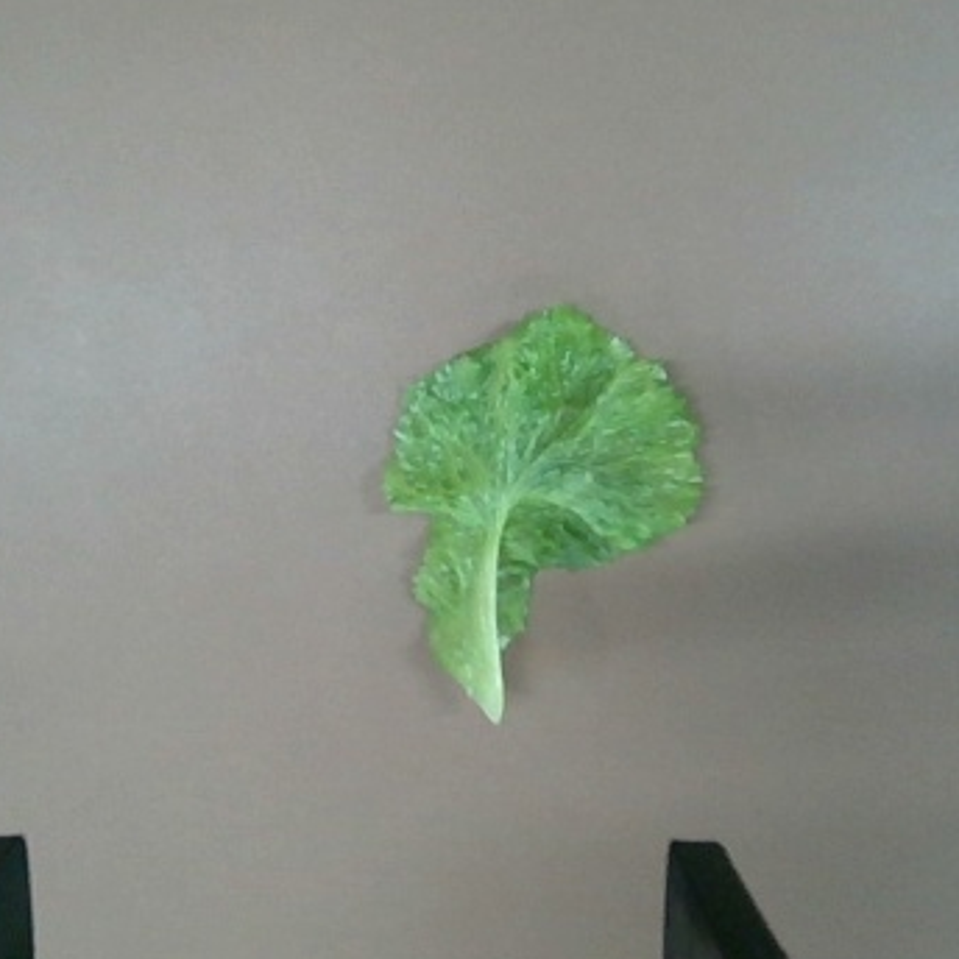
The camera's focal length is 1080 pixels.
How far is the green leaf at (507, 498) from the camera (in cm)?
46.0
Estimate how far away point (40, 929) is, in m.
0.504
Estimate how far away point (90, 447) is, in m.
0.476
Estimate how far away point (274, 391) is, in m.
0.470
